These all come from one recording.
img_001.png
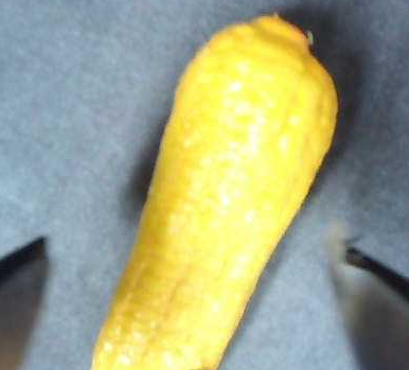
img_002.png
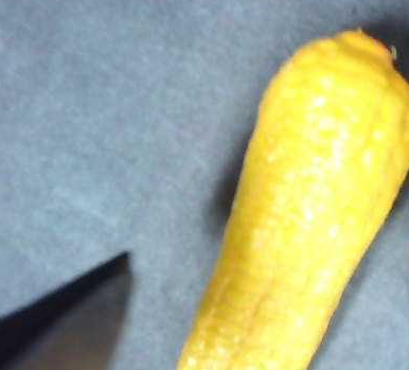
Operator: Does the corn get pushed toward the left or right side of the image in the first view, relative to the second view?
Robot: left
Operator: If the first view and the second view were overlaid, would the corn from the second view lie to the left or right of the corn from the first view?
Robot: right
